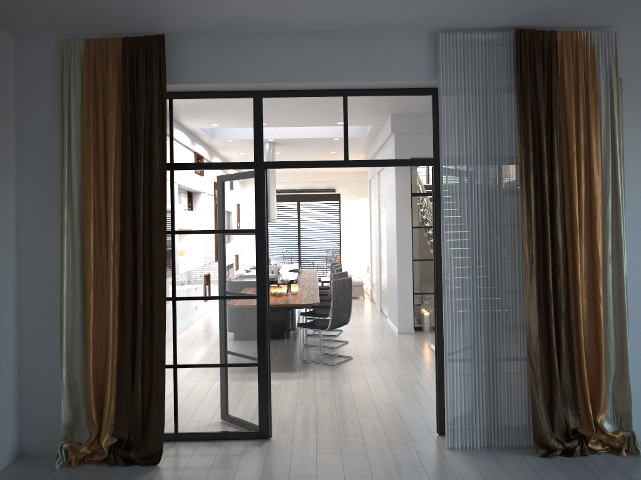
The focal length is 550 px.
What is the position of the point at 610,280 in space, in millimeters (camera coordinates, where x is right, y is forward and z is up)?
(2101, 4018, -398)

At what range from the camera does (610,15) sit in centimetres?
387

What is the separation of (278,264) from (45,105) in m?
6.07

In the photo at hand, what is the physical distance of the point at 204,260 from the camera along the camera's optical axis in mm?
4297

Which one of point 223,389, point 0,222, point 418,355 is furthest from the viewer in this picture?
point 418,355

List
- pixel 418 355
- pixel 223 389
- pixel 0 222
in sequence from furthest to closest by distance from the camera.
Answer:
pixel 418 355
pixel 223 389
pixel 0 222

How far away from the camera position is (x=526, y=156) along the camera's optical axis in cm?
396

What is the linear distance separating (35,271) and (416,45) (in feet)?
10.7

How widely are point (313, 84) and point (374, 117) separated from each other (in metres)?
0.54

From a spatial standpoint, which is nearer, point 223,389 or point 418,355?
point 223,389

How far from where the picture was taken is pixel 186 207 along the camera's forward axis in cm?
430

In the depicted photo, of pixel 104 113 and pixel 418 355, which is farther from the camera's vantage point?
pixel 418 355

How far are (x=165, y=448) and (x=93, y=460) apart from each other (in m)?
0.50

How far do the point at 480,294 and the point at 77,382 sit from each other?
2.98 metres

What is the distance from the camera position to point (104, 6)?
357 centimetres

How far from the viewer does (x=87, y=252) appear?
13.0 feet

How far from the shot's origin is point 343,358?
272 inches

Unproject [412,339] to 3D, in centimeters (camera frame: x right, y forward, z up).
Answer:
(132, 800, -165)

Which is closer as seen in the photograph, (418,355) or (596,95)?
(596,95)

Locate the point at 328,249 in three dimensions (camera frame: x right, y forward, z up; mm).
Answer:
(260, 17060, -745)

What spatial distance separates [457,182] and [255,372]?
2.11 m

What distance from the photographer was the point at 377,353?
7158 mm

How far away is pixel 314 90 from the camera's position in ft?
14.1
